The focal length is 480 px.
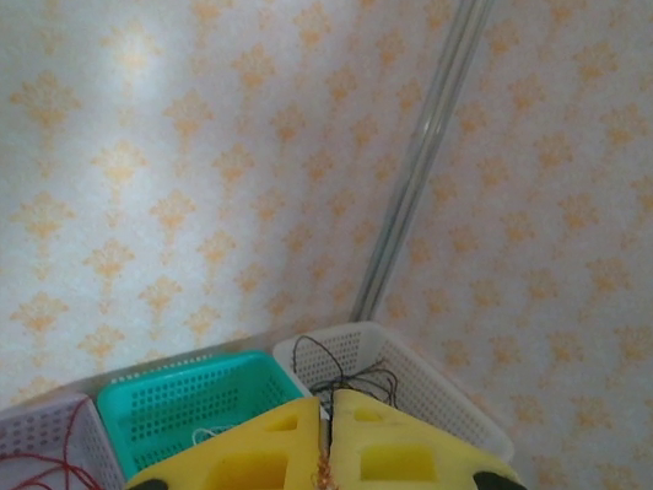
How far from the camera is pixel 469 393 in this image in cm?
82.1

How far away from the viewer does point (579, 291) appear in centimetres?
67.1

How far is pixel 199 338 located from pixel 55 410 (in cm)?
20.7

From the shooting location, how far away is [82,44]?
44.2 centimetres

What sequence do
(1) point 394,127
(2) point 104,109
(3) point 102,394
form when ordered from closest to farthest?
(2) point 104,109 < (3) point 102,394 < (1) point 394,127

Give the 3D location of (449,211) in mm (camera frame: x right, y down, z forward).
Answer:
(208, -56, 812)

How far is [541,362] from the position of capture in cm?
72.2

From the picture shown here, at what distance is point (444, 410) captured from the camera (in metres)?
0.825

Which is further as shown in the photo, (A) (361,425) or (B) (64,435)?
(B) (64,435)

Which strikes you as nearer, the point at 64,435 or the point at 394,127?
the point at 64,435

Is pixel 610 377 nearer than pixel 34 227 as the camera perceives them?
No

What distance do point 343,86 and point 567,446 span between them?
613 millimetres

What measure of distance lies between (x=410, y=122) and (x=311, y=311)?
1.226ft

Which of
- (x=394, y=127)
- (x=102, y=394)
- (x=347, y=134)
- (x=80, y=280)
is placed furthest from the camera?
(x=394, y=127)

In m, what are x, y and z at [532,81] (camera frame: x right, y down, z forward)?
(0.296, -0.235, 0.687)

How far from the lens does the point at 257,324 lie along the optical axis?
80.4cm

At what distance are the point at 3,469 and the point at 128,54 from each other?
0.520 metres

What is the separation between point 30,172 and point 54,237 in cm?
7.9

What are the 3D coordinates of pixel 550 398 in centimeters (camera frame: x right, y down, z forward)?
(33.5, 22.9, 71.7)

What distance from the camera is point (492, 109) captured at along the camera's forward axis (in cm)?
73.5

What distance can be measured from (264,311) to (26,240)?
383mm

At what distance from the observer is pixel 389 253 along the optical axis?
889 millimetres

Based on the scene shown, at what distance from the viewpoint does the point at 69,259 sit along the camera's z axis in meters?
0.540
